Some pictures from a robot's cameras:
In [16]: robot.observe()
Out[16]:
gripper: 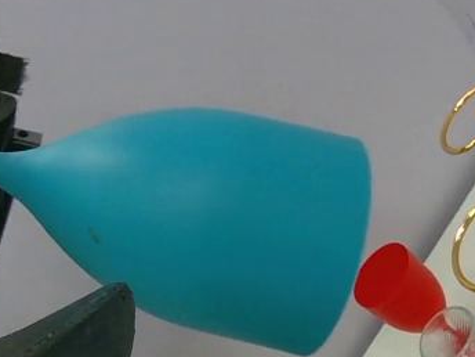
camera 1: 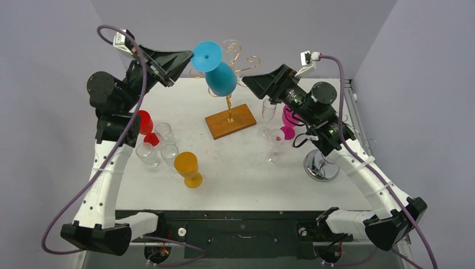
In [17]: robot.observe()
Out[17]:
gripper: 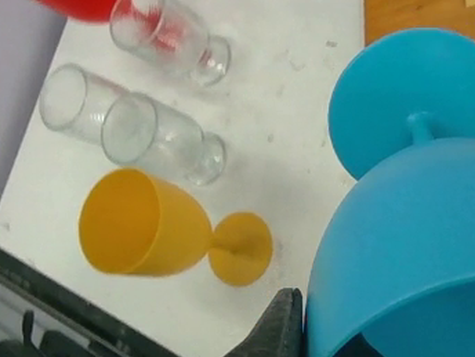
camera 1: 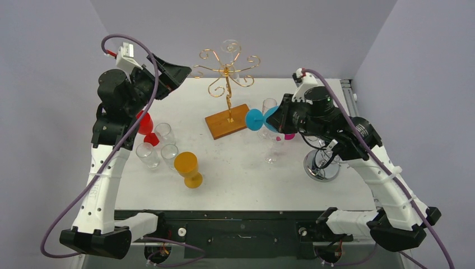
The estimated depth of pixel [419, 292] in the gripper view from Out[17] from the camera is 3.4 in.
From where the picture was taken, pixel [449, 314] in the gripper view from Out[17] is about 5.9 in away.
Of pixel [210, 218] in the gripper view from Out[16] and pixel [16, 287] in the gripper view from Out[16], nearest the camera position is pixel [210, 218] in the gripper view from Out[16].
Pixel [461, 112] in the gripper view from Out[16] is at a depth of 34.7 in.
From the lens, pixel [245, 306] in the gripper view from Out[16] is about 7.8 in away.
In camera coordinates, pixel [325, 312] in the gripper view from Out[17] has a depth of 4.0 in.
